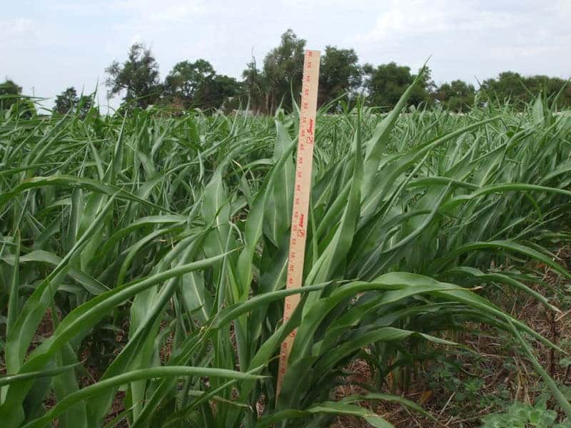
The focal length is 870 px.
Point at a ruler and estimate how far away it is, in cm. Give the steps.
Position in the image: (299, 198)
Edge pixels: (276, 395), (313, 53)
Size in the image = √((313 - 276)² + (395 - 53)²) = 344 px
Real size ≈ 89.0 cm
Distance from the camera = focal length · real size / size in the image = 870 · 89.0 / 344 = 225.1 cm
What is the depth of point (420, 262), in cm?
252.8
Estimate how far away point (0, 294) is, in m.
2.43
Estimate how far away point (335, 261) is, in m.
2.21
